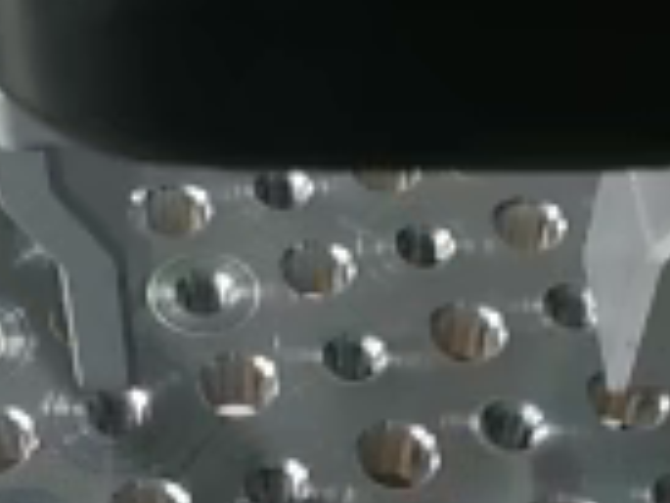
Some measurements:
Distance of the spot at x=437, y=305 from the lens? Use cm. It's about 18.0 cm away.
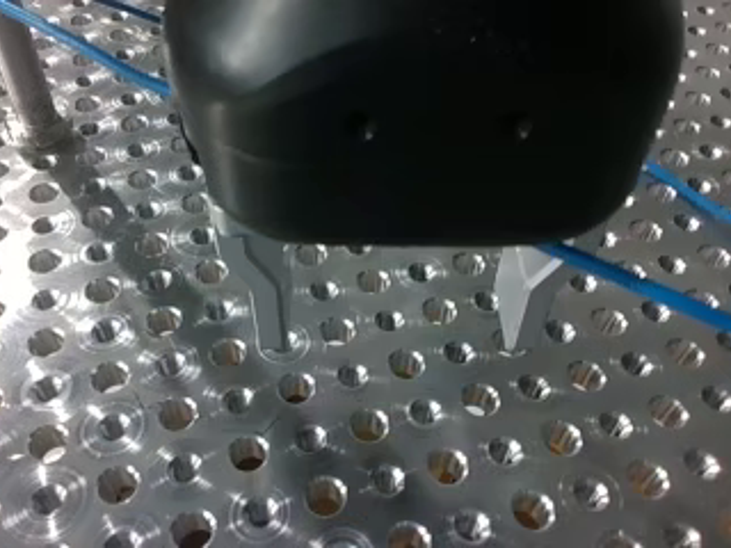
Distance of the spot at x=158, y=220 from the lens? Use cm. It's about 20.3 cm away.
